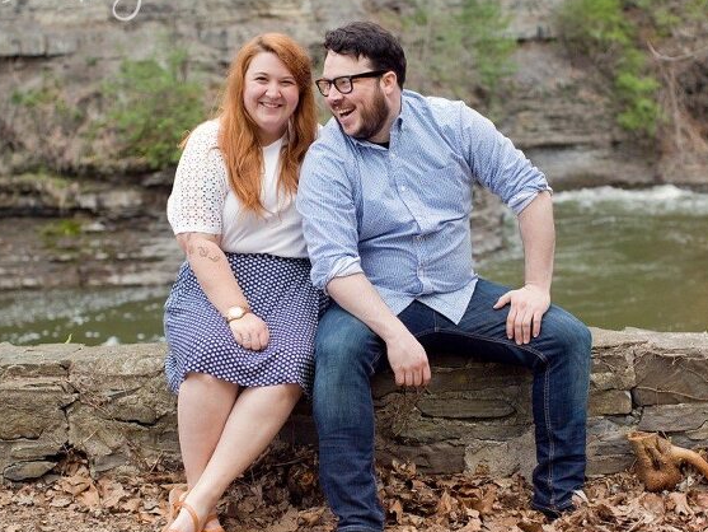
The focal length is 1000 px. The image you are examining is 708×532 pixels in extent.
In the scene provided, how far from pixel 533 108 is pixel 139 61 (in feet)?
25.1

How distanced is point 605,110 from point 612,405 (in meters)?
16.5

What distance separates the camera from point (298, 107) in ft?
11.6

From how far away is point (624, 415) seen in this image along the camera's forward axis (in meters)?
3.74

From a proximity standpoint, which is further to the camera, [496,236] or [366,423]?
[496,236]

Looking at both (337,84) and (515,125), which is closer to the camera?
(337,84)

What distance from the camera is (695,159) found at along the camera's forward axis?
18.8 metres

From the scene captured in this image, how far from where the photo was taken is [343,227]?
3258 millimetres

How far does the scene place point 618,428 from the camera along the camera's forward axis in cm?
373

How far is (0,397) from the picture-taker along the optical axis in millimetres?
3766

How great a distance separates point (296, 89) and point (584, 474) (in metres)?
1.65

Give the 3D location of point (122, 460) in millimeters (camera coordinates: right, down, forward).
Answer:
(-884, 741, 3823)

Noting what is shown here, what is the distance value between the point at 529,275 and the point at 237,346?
102 centimetres

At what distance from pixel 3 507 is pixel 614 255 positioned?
10.3 m

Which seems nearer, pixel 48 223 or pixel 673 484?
pixel 673 484

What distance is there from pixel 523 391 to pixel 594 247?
994 centimetres

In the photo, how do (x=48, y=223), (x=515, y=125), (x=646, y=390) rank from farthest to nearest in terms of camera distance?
(x=515, y=125) → (x=48, y=223) → (x=646, y=390)

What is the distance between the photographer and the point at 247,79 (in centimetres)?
340

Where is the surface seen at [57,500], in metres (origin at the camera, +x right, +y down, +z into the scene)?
(-1.09, 0.86, 3.69)

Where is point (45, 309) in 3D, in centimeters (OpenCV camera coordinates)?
(-360, 51, 1164)

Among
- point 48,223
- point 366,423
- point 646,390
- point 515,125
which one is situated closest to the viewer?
point 366,423

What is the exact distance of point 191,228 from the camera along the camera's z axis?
10.9ft

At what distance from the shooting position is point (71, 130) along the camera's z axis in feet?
44.8
